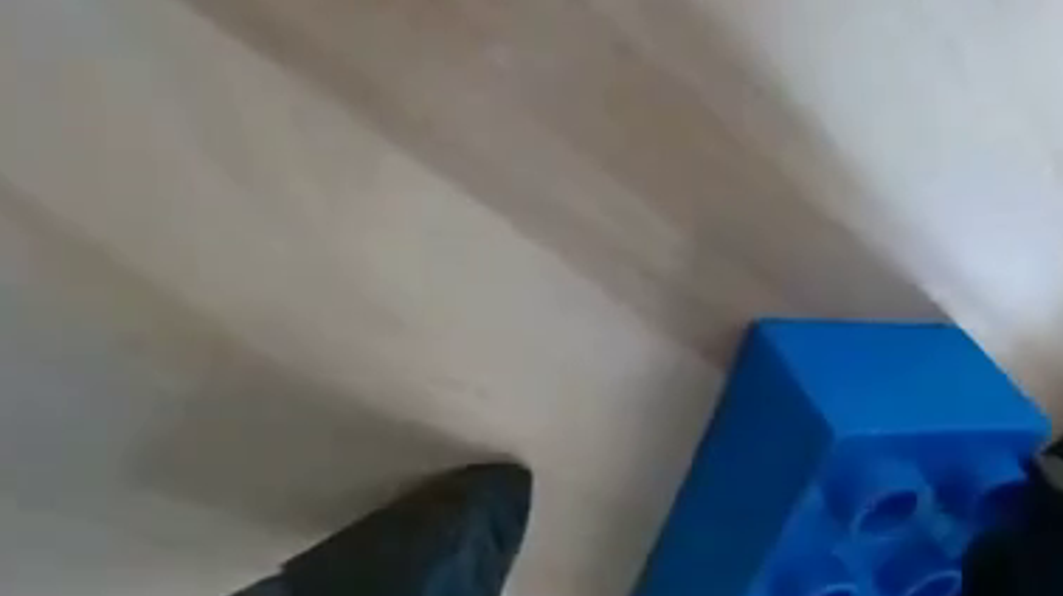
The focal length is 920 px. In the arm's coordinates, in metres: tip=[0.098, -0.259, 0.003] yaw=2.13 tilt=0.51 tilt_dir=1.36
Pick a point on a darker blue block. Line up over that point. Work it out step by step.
Darker blue block: at (830, 535)
Where the gripper would land: (752, 500)
Error right in the image ≈ 0.004 m
Error up in the image ≈ 0.003 m
Image right, in the arm's axes = (cos(yaw), sin(yaw)) = (cos(2.13), sin(2.13)) = (-0.531, 0.848)
Image up, in the arm's axes = (-sin(yaw), cos(yaw)) = (-0.848, -0.531)
Move = error right × image right + error up × image up = 0.004 × (-0.531, 0.848) + 0.003 × (-0.848, -0.531) = (-0.005, 0.002) m
New position = tip + move = (0.098, -0.259) + (-0.005, 0.002) = (0.093, -0.257) m
Length of the move = √((-0.005)² + 0.002²) = 0.005 m
Lined up to begin with (within 0.02 m)? 0.005 < 0.02, so yes
